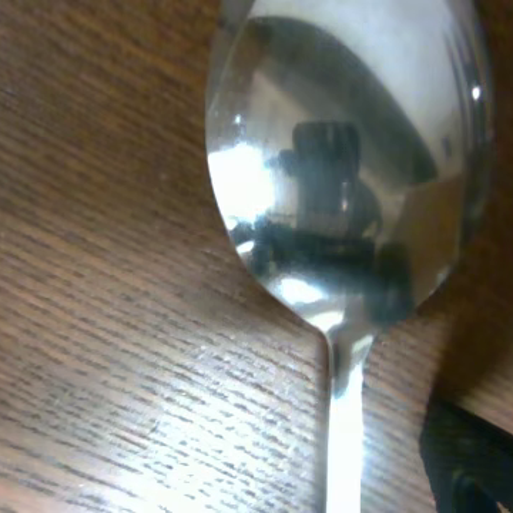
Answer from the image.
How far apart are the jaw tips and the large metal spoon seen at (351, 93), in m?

0.07 m

